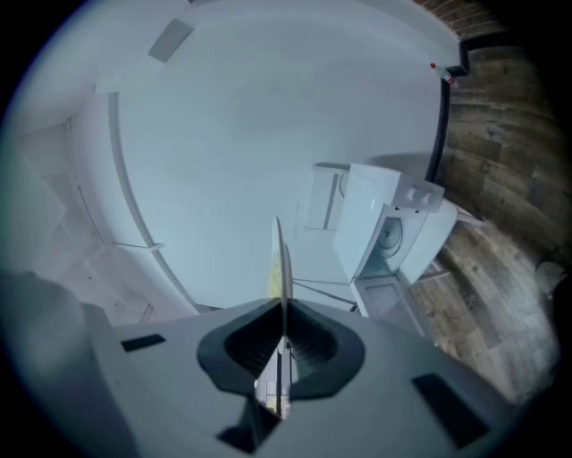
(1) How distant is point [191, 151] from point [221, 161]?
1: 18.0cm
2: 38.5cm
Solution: 1
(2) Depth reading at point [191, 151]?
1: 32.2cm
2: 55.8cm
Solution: 2
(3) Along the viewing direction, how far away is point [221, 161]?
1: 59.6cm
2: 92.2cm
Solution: 1
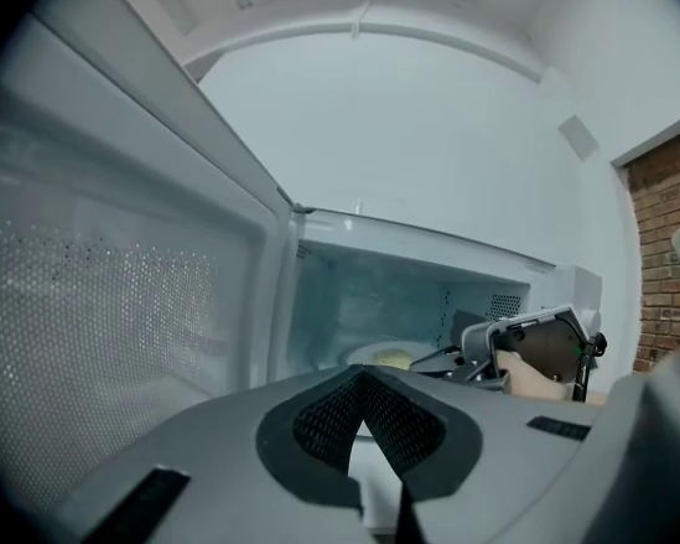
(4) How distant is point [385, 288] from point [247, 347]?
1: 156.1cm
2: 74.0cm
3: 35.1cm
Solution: 3
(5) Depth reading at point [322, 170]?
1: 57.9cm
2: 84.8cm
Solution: 1
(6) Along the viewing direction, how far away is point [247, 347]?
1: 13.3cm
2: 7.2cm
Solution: 1
